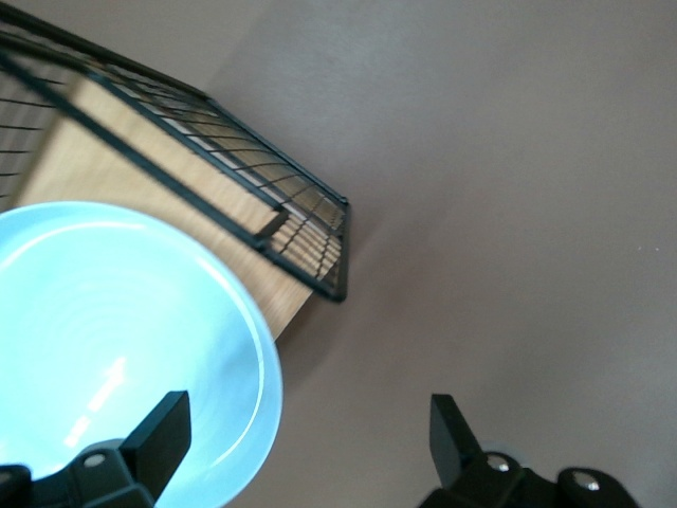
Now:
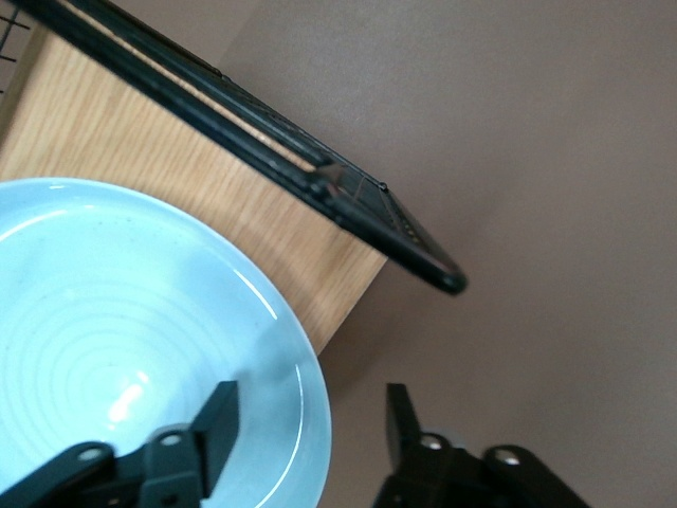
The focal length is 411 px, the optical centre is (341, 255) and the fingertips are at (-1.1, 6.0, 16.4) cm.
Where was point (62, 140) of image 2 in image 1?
[86, 168]
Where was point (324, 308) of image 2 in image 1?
[281, 303]
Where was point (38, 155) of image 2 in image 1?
[65, 178]
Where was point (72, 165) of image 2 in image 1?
[92, 187]
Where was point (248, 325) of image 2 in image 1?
[221, 314]
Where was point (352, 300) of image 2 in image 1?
[302, 299]
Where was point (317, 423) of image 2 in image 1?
[272, 395]
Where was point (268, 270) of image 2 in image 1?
[240, 273]
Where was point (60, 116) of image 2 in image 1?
[85, 150]
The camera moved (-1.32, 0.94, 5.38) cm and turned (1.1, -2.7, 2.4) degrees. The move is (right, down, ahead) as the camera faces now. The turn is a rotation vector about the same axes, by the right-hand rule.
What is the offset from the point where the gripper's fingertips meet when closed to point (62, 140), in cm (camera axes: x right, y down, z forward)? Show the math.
Match in image 1: (86, 168)
Lens distortion: small
With the camera's turn undone = (86, 168) rotated by (-1.1, 2.7, -2.4) degrees = (110, 188)
Parallax in x = 110 - 62 = 48 px
Pixels from centre = 110 - 341 = -231 px
Depth = (focal length × move right - pixels from centre × move ahead) / parallax = (411 × (-1.32) - (-231) × 5.38) / 48 = (-542.52 - (-1242.78)) / 48 = 700.26 / 48 = 14.6 cm
Right of the camera ≈ -10.1 cm
Down from the camera ≈ -4.1 cm
Offset = (right, down, depth) - fingertips = (-10.1, -4.1, 14.6) - (-1.1, 6.0, 16.4) = (-9.0, -10.1, -1.8) cm
Would the fingertips close on that exact spot? no
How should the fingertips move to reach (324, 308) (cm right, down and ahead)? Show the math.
Match in image 1: (281, 303)
Lens distortion: small
With the camera's turn undone = (281, 303) rotated by (-1.1, 2.7, -2.4) degrees = (303, 313)
Parallax in x = 303 - 324 = -21 px
Pixels from centre = 303 - 341 = -38 px
Depth = (focal length × move right - pixels from centre × move ahead) / parallax = (411 × (-1.32) - (-38) × 5.38) / (-21) = (-542.52 - (-204.44)) / (-21) = -338.08 / (-21) = 16.1 cm
Right of the camera = (x - centre x) × depth / focal length = (324 - 341) × 16.1 / 411 = -0.7 cm
Down from the camera = (y - centre y) × depth / focal length = (308 - 255) × 16.1 / 411 = 2.1 cm
Offset = (right, down, depth) - fingertips = (-0.7, 2.1, 16.1) - (-1.1, 6.0, 16.4) = (0.4, -3.9, -0.3) cm
Would the fingertips close on that exact spot? no
